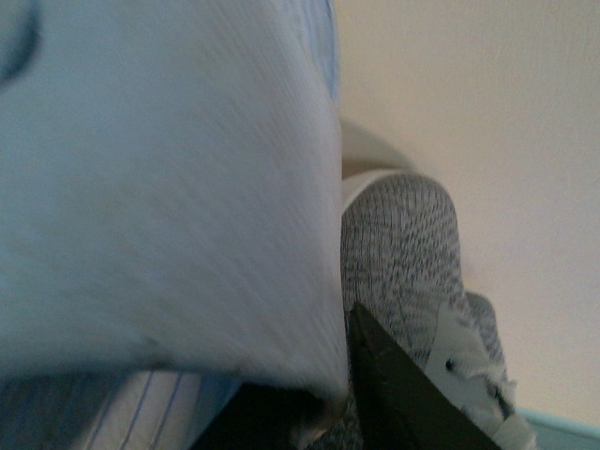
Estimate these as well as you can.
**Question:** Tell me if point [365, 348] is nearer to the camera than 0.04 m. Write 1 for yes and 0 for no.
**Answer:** 0

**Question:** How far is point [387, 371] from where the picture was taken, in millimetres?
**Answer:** Around 72 mm.

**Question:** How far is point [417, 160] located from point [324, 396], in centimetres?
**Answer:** I get 14.2 cm.

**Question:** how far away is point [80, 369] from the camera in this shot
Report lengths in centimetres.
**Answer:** 7.5 cm from the camera.

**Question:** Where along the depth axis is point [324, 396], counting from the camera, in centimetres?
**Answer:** Close to 7.3 cm.

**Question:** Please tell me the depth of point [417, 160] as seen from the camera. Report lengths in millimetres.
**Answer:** It's 187 mm away.

